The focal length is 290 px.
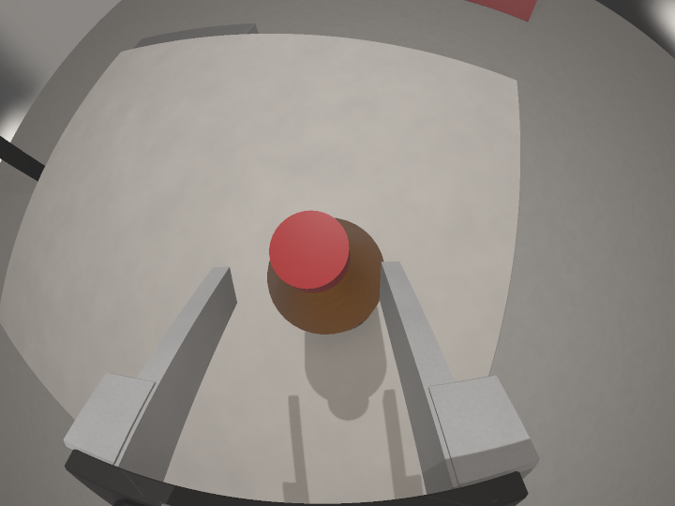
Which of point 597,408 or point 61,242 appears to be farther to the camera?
point 597,408

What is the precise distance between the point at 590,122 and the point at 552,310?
1.240 meters

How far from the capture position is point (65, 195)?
1.135 ft

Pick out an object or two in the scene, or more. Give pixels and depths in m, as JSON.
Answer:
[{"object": "bottle", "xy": [317, 266], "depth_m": 0.105}]

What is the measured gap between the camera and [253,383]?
256 millimetres

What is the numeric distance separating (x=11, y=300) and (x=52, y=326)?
7.81 inches

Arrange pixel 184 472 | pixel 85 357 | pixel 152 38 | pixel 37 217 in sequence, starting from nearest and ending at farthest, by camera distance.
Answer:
pixel 184 472, pixel 85 357, pixel 37 217, pixel 152 38

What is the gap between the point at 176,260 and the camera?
295 millimetres

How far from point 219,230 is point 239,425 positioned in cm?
20.6

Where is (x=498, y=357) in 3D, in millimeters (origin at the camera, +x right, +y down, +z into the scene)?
(613, 398, 955)

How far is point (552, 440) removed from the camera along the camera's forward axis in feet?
2.712

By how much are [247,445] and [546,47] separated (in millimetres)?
2589

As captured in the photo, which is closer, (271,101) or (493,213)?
(493,213)

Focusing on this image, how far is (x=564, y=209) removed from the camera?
1.074 metres

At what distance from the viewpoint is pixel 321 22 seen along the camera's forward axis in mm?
1505

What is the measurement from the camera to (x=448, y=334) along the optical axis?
0.254 metres

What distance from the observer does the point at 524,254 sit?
1.043 m

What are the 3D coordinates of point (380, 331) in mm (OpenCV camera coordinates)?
(39, 72, 261)
